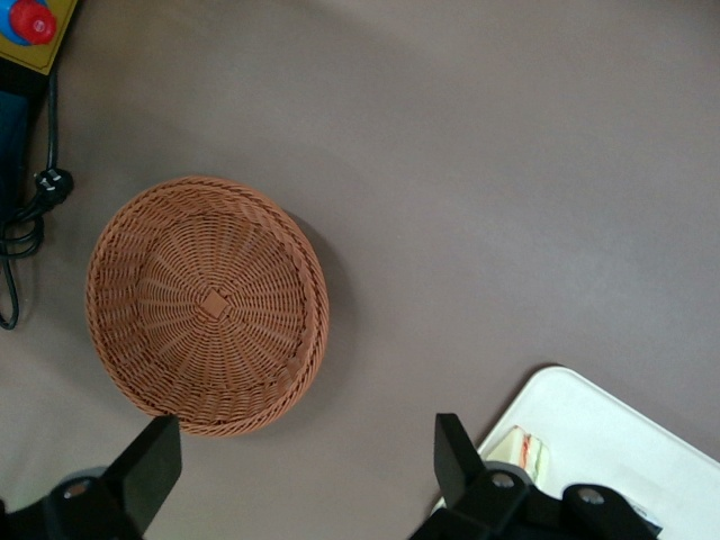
offset from gripper axis to the tray at 595,423: Right: 27.4 centimetres / down: 16.4 centimetres
offset from gripper axis to the sandwich at 525,455: Right: 19.7 centimetres / down: 20.1 centimetres
the tray at 595,423 depth estimate: 48.5 centimetres
jaw tips to the basket at 207,305 forward along the tool axis: 35.7 centimetres
the basket at 207,305 left or right of hand: Left
the sandwich at 525,455 along-axis offset from the fingertips: 29.4 centimetres
